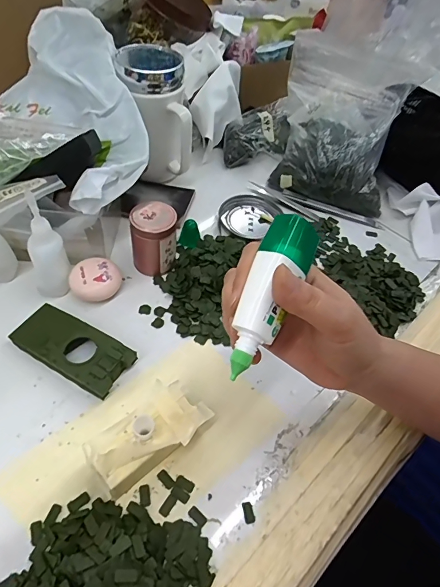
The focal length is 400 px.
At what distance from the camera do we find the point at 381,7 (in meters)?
0.79

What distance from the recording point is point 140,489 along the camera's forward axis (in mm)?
291

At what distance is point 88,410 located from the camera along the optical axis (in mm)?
327

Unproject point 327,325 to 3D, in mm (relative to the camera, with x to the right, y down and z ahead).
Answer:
(62, 19, 232)

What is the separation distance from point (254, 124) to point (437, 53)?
272 mm

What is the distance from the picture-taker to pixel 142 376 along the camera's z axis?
0.35m

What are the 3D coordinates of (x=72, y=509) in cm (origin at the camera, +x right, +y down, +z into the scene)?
(-10.3, 15.1, 28.0)

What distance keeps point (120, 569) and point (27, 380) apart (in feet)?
0.55

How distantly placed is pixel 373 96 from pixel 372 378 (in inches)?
15.16

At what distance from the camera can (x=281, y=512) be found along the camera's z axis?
0.29 metres

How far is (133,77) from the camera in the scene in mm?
425

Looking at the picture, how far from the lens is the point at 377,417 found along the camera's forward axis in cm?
33.6

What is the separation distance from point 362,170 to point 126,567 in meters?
0.47

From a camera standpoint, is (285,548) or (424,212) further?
(424,212)

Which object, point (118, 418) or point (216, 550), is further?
point (118, 418)

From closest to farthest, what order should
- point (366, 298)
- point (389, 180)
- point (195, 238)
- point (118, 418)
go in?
point (118, 418)
point (366, 298)
point (195, 238)
point (389, 180)

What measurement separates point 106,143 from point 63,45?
0.11 m

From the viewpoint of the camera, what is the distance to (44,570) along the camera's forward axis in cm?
25.1

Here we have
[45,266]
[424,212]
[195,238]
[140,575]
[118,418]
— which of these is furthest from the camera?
[424,212]

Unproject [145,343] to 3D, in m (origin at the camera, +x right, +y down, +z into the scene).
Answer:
(-0.069, 0.046, 0.371)

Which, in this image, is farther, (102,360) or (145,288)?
(145,288)

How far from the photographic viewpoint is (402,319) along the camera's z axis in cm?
41.3

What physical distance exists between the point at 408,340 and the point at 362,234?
15.7 centimetres
